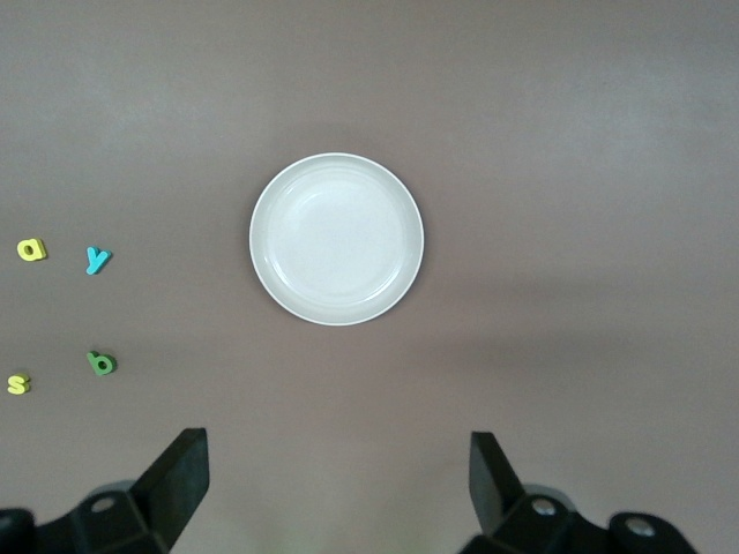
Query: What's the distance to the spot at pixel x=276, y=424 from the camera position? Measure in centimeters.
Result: 58.2 centimeters.
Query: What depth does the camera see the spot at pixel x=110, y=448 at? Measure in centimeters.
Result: 58.1 centimeters.
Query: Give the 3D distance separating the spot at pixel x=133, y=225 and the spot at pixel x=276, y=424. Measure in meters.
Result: 0.302 meters.
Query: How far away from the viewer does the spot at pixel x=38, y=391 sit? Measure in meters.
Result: 0.560 meters.
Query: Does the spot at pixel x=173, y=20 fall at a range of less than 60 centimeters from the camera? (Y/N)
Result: Y.
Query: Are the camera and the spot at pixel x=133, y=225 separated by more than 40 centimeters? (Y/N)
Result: Y.
